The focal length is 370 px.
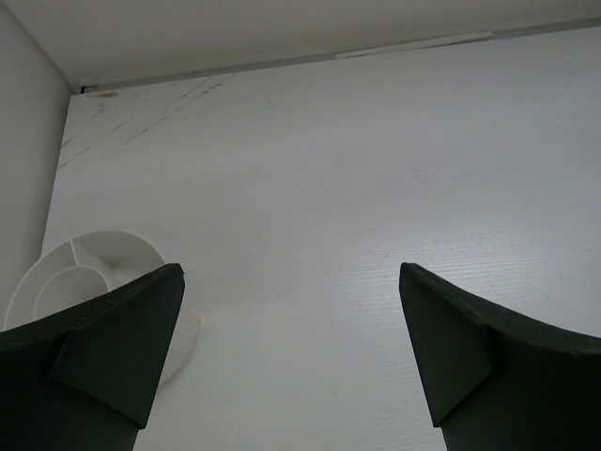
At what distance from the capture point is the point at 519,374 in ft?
0.219

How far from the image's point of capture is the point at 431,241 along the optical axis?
412mm

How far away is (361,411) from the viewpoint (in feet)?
1.149

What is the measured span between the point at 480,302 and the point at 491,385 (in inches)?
1.04

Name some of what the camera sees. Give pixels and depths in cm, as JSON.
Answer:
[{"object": "round white container", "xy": [85, 268], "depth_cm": 29.8}]

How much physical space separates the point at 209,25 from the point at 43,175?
29.4cm

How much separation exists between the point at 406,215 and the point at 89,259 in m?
0.337

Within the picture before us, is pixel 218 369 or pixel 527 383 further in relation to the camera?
pixel 218 369

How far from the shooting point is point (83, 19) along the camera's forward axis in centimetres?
46.3

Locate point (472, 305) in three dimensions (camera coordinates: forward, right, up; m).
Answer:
(0.095, 0.044, -0.020)

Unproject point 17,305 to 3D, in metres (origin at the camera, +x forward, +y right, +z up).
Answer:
(0.318, -0.250, -0.066)

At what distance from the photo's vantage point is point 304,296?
397mm

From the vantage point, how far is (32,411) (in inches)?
2.73

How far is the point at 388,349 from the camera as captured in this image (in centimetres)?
37.0

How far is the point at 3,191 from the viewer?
0.406 metres

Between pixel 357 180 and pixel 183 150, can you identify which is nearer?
pixel 357 180

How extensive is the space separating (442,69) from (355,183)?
8.79 inches

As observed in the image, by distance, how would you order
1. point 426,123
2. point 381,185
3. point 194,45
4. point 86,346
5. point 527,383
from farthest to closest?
point 194,45
point 426,123
point 381,185
point 86,346
point 527,383
